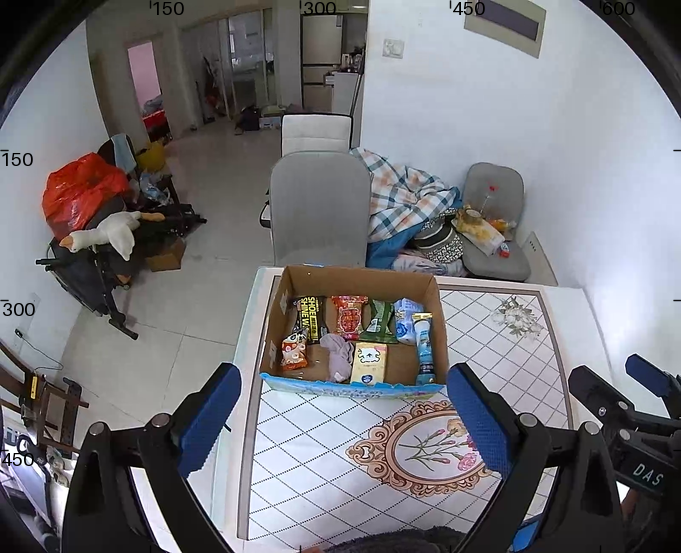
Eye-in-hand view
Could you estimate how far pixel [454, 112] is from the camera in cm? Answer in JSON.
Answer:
{"result_cm": 90.8}
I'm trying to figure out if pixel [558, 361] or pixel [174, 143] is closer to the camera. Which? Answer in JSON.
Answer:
{"result": "pixel [558, 361]"}
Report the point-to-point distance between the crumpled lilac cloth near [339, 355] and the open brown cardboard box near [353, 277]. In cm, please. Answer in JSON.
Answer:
{"result_cm": 17.1}
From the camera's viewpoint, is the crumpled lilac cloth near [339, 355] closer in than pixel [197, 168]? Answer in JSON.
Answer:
{"result": true}
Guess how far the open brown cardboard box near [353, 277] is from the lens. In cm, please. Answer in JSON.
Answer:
{"result_cm": 56.3}
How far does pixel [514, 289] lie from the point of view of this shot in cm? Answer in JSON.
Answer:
{"result_cm": 66.6}
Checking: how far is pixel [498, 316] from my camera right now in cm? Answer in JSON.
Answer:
{"result_cm": 61.1}
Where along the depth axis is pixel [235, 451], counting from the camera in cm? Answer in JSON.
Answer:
{"result_cm": 41.1}
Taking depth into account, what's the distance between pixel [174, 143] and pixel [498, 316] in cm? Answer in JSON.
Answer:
{"result_cm": 459.2}
